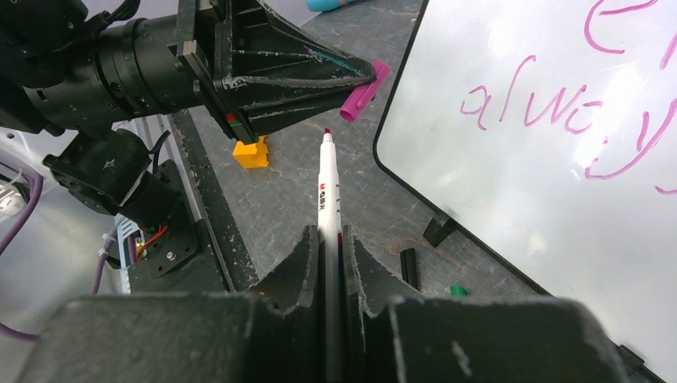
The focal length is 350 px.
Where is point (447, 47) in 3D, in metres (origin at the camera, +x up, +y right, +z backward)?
(0.123, 0.094, -0.290)

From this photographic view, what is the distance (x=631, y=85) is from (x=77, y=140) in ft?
1.52

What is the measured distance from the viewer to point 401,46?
0.51 meters

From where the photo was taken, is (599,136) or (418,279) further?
(418,279)

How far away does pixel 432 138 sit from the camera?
31.1 centimetres

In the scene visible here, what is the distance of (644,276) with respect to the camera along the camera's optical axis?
20.6 centimetres

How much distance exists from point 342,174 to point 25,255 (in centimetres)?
53.4

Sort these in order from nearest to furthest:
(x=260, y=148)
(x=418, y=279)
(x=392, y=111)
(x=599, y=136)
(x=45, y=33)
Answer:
(x=45, y=33) → (x=599, y=136) → (x=418, y=279) → (x=392, y=111) → (x=260, y=148)

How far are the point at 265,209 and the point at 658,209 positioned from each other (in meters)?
0.36

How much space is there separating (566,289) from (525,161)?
94 millimetres

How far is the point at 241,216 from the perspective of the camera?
431 mm

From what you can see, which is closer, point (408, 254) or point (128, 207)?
point (408, 254)

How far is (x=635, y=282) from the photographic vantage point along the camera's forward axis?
0.21 m

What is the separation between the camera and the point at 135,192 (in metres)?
0.41

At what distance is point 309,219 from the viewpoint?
0.39 metres

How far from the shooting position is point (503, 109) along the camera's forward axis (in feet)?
0.86

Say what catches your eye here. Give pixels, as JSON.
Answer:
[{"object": "orange block", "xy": [251, 152]}]

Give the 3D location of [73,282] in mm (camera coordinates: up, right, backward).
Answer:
(-123, -363, -471)
